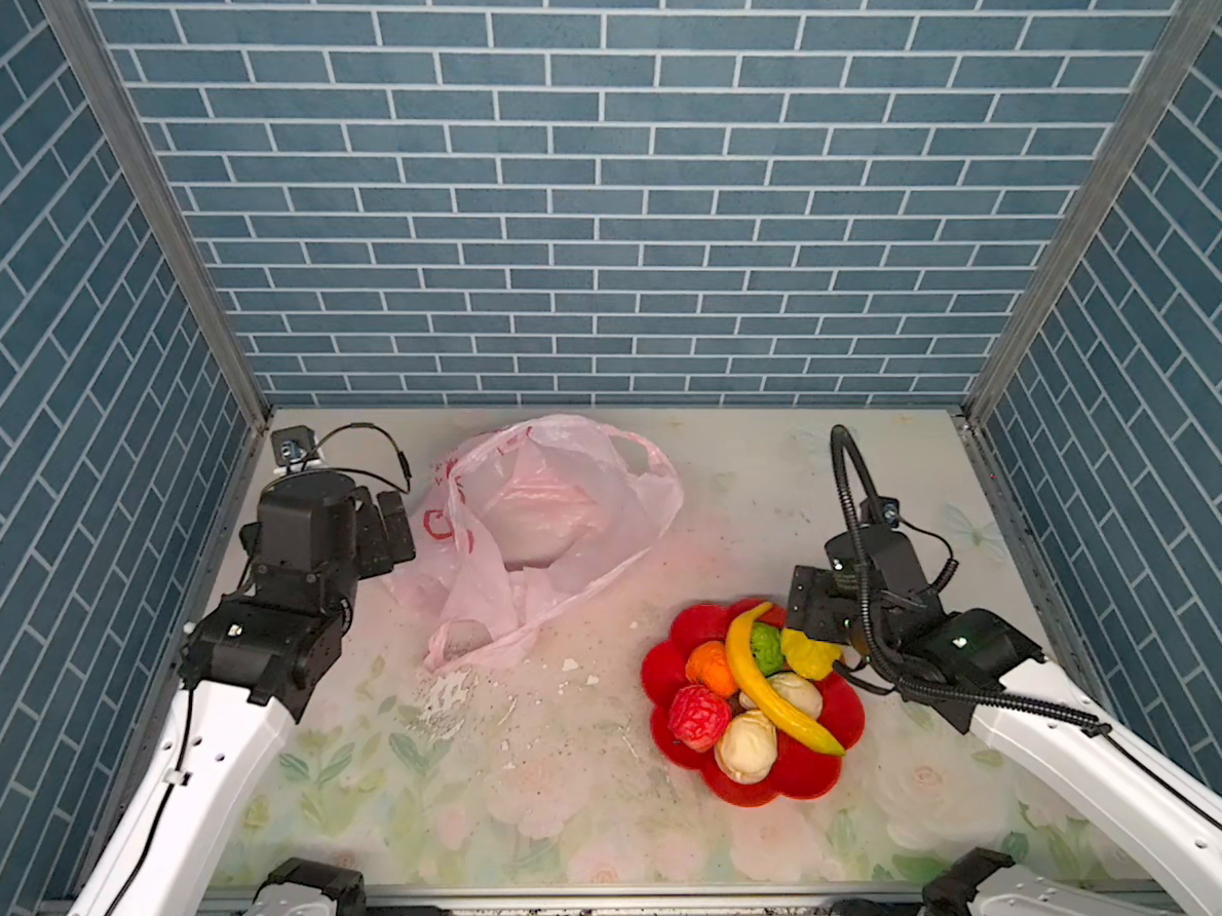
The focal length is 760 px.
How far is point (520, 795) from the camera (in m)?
0.852
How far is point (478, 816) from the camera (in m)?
0.836
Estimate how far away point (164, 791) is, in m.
0.438
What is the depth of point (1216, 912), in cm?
42.4
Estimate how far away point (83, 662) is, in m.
0.842
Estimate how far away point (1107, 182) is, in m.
0.950
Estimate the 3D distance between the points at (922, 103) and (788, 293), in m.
0.290
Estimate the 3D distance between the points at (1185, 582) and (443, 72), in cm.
101.5
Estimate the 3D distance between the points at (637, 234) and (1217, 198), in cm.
64.4
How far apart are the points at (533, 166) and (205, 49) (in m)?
0.384
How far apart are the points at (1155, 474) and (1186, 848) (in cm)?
59.6
